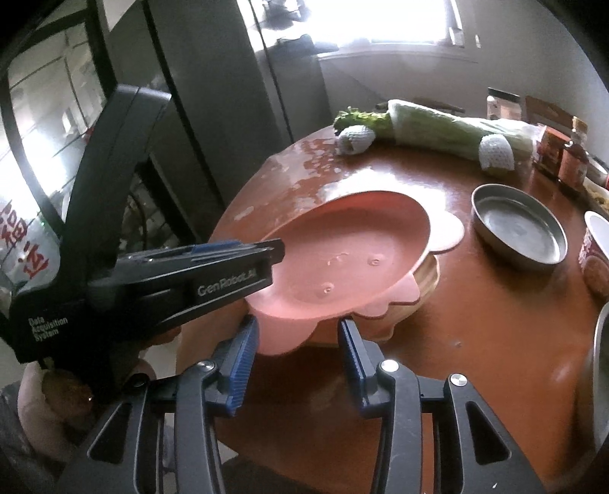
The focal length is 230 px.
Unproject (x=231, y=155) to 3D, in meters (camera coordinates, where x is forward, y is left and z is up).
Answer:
(0.951, 0.310, 0.470)

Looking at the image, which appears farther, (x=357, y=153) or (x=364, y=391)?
(x=357, y=153)

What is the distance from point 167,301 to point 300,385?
112 millimetres

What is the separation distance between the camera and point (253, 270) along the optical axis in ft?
0.343

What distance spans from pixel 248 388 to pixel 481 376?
167 mm

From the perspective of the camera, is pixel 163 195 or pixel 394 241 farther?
pixel 163 195

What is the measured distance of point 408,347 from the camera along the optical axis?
144 millimetres

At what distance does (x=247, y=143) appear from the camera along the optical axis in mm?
876

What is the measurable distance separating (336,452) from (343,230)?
0.170m

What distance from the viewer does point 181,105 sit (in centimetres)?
81.6

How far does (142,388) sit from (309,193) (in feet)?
0.972

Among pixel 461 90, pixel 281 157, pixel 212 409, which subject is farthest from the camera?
pixel 461 90

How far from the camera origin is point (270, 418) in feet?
0.426

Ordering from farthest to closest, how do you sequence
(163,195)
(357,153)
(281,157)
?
(163,195)
(281,157)
(357,153)

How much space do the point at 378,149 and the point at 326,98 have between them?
1.028m

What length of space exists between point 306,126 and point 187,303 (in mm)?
1096

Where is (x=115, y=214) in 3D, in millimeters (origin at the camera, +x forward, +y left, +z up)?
(64, 66, 16)

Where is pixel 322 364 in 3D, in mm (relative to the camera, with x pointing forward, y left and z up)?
(151, -15, -73)

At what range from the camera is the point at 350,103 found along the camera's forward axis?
1.123 meters

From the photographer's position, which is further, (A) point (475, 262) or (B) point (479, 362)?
(A) point (475, 262)

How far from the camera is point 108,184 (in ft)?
0.194

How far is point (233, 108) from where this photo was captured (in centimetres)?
76.7

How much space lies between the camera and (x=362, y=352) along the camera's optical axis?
8.6cm
